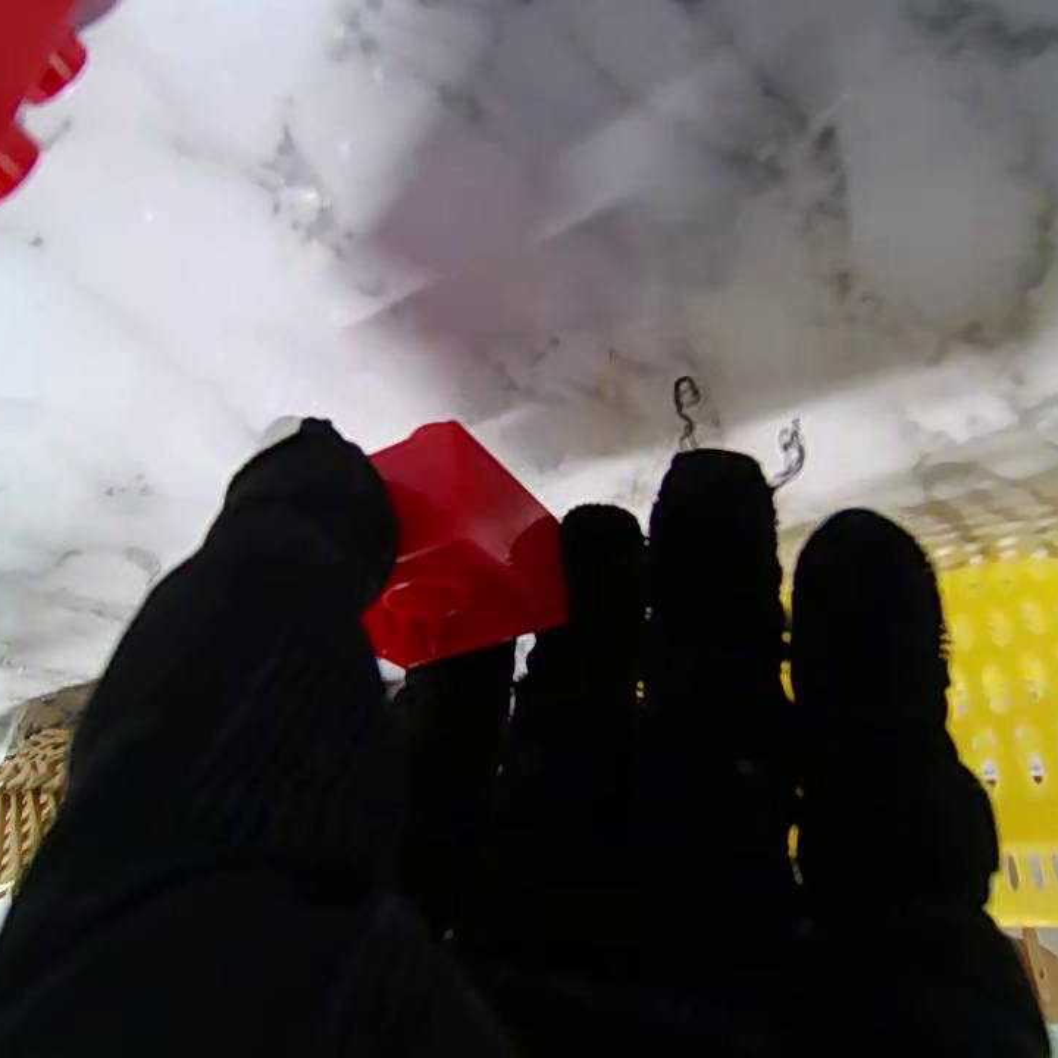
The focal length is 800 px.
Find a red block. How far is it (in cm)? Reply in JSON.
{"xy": [476, 585], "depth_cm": 11.7}
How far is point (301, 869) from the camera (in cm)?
6.1
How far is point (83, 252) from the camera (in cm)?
11.8
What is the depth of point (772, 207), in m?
0.106
